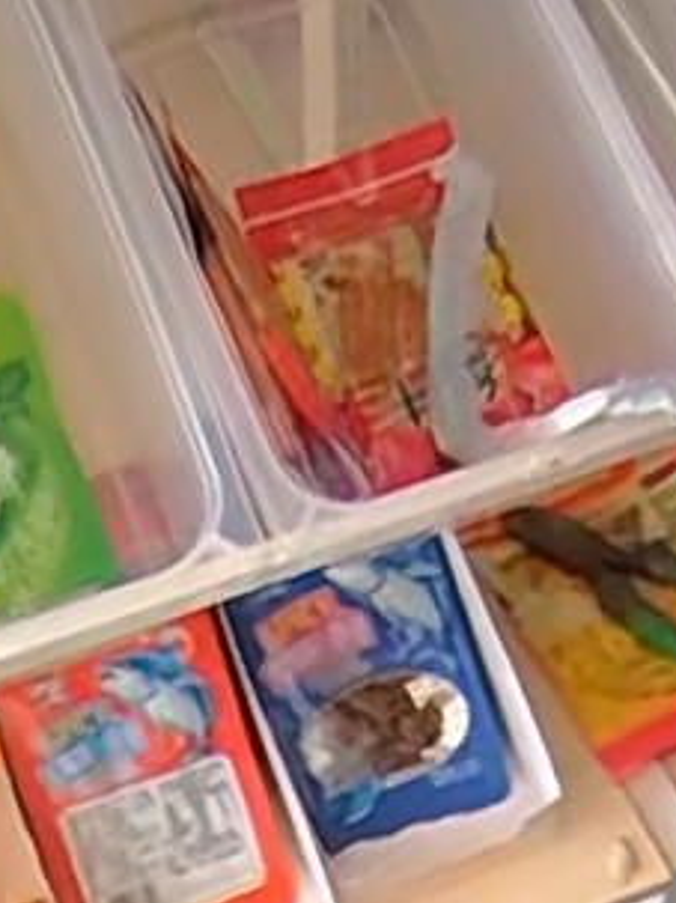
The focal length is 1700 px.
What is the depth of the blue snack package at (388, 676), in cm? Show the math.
Opposite edges: (323, 568), (410, 830)
Actual size ≈ 13.9 cm
Size in the image = √((410 - 323)² + (830 - 568)²) = 276 px
Distance from the camera = focal length × actual size / size in the image = 1700 × 13.9 / 276 = 85.6 cm
